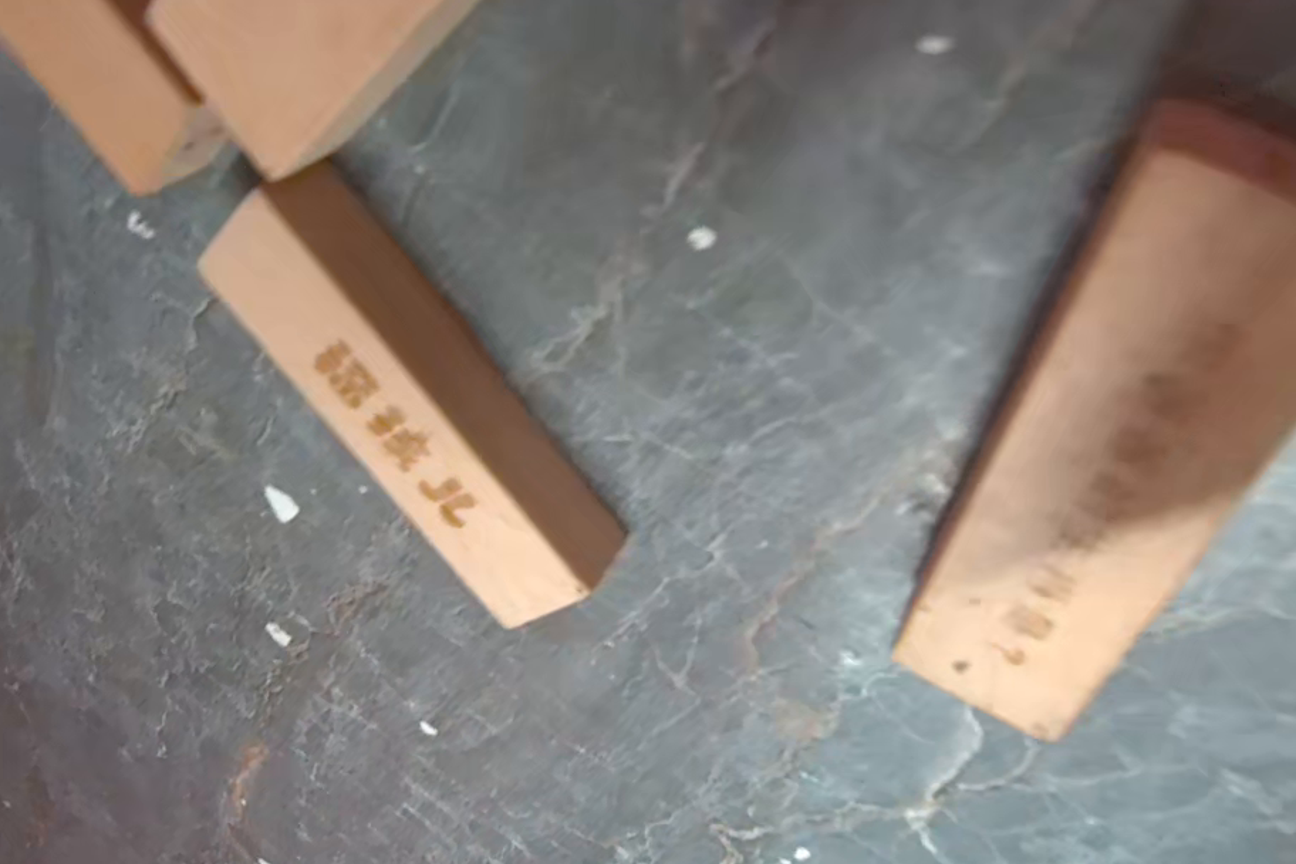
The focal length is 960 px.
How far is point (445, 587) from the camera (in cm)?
19.8
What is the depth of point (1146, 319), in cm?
9.6
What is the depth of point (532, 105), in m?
0.128
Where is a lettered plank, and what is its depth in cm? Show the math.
Position in the image: (1251, 262)
Endpoints: (1024, 364), (1253, 482)
Size in the image = sqrt((1253 - 1024)^2 + (482 - 364)^2) = 258 px
True size ≈ 2.6 cm
Distance = focal length * true size / size in the image = 960 * 2.6 / 258 = 9.7 cm
